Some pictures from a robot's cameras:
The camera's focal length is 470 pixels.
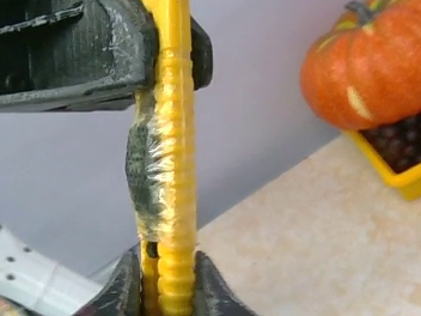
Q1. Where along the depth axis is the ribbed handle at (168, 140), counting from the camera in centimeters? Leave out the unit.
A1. 11.8

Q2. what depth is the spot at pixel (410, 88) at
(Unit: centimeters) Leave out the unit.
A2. 57.2

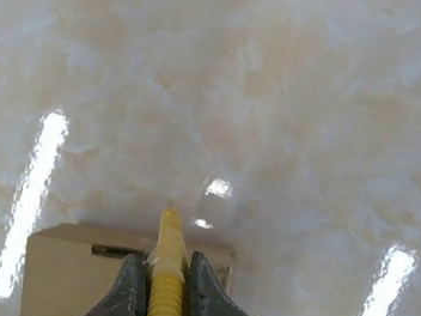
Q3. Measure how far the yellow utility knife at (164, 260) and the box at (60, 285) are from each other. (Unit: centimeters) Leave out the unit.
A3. 10.7

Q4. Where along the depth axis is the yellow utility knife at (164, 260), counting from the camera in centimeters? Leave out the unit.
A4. 13.5

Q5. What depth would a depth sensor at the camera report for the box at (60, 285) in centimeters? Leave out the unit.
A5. 21.9

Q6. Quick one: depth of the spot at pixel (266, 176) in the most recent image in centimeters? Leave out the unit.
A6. 24.5

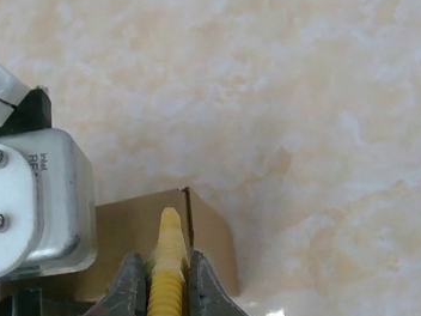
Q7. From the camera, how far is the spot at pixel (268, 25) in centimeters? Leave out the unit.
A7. 37.6

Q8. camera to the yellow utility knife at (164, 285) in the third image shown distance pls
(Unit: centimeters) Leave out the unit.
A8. 11.7

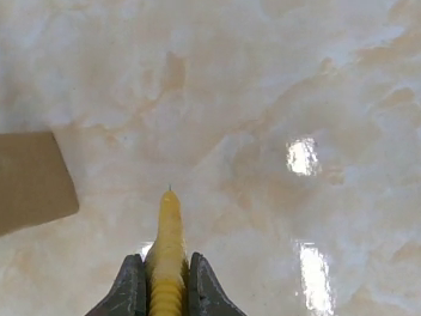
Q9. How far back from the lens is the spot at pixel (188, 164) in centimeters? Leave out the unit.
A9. 25.4

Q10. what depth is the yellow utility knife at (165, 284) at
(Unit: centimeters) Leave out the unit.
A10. 11.7

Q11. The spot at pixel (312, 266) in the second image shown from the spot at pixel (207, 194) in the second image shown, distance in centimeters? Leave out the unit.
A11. 6.6

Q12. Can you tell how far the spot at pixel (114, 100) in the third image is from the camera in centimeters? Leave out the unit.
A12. 39.4

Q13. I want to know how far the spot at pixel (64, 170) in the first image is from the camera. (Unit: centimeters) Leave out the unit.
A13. 75.7

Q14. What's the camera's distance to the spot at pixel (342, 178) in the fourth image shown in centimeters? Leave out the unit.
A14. 22.6

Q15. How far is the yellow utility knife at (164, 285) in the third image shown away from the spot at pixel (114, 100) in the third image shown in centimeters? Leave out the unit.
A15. 29.7

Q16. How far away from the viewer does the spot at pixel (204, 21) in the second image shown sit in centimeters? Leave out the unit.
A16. 25.2

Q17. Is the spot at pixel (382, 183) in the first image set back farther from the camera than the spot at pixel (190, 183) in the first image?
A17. Yes

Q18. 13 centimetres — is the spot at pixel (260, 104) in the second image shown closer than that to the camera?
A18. No

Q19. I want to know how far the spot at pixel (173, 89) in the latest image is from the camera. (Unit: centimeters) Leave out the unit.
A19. 25.5

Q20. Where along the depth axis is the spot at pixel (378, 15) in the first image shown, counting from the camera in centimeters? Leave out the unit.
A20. 60.6

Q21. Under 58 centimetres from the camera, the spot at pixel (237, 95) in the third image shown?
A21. Yes

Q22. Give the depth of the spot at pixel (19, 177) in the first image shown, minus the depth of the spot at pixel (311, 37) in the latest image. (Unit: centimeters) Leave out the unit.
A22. 51.2

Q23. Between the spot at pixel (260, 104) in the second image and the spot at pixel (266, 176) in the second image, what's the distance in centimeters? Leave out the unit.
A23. 3.7

